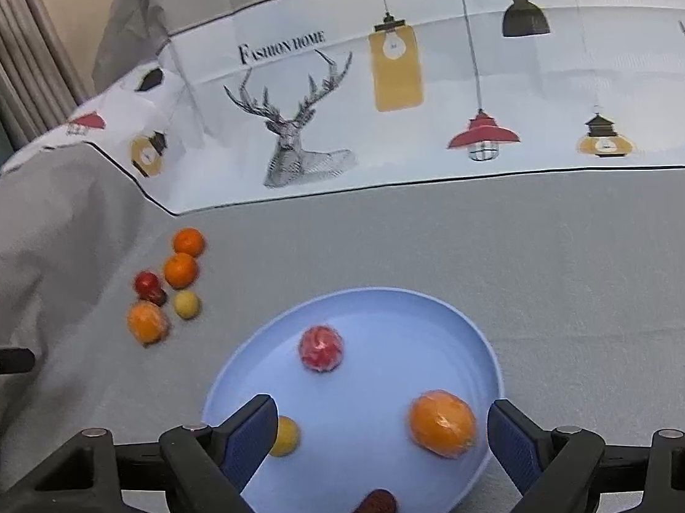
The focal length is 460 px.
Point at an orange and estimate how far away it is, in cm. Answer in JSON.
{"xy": [440, 419], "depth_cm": 24.6}
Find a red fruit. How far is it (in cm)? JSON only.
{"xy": [320, 347], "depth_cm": 31.5}
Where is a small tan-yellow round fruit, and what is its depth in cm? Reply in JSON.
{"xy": [293, 439], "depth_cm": 27.9}
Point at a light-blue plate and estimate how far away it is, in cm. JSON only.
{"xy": [409, 345], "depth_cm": 31.9}
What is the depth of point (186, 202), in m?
0.580
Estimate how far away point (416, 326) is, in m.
0.323
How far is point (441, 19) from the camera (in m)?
0.481
